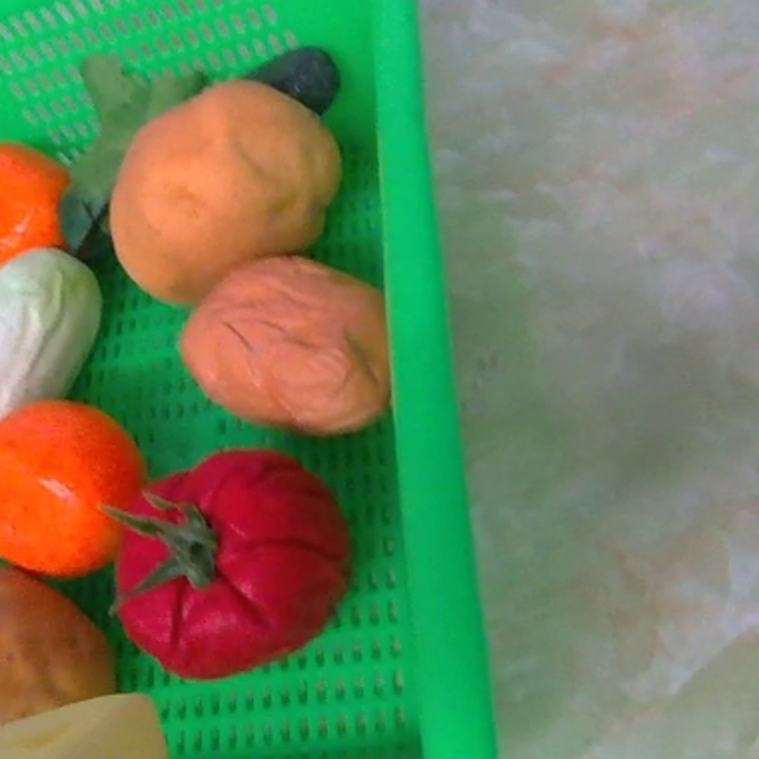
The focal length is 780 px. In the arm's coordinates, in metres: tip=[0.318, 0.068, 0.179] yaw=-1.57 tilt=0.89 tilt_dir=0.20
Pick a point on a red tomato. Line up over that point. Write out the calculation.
Red tomato: at (232, 562)
Spot straight below the gripper: (626, 749)
Gap right in the picture ≈ -0.100 m
Gap up in the picture ≈ 0.050 m
Picture right, in the arm's axes = (cos(yaw), sin(yaw)) = (cos(-1.57), sin(-1.57)) = (0.001, -1.000)
Picture up, in the arm's axes = (-sin(yaw), cos(yaw)) = (1.000, 0.001)
Move = gap right · picture right + gap up · picture up = -0.100 · (0.001, -1.000) + 0.050 · (1.000, 0.001) = (0.050, 0.100) m
New position = tip + move = (0.318, 0.068) + (0.050, 0.100) = (0.368, 0.168) m
Distance to move = √(0.050² + 0.100²) = 0.112 m
Already lined up (within 0.02 m)? 0.112 ≥ 0.02, so no
